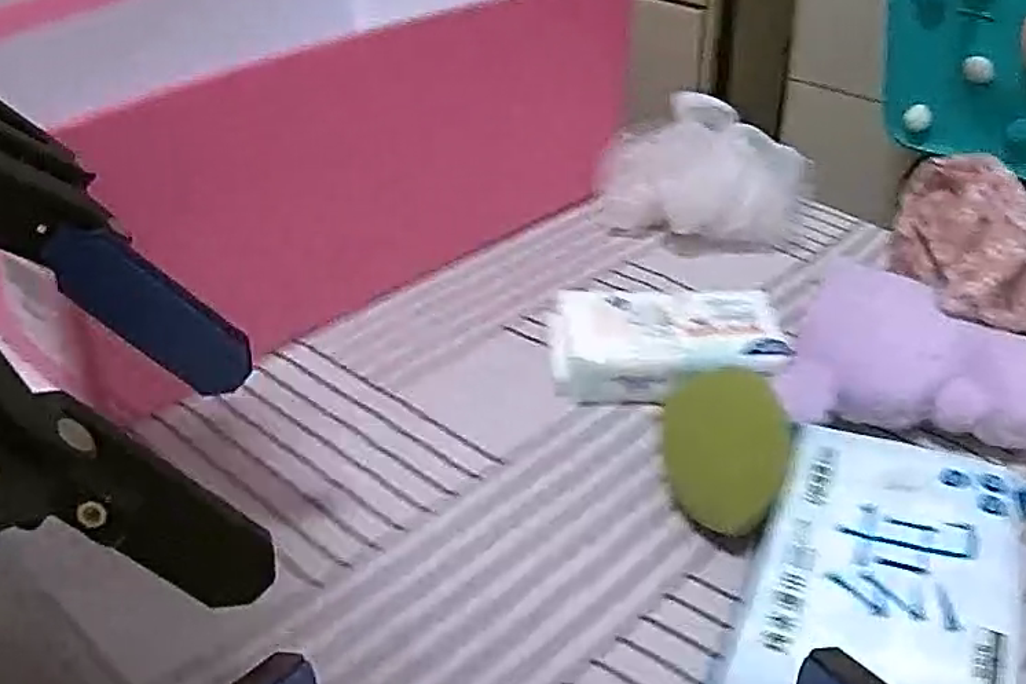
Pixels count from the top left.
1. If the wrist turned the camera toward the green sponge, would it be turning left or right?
Right.
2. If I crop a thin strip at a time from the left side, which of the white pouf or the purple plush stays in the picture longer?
The purple plush.
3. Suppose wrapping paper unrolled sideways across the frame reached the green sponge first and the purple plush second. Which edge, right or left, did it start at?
Left.
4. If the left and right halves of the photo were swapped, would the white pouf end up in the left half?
Yes.
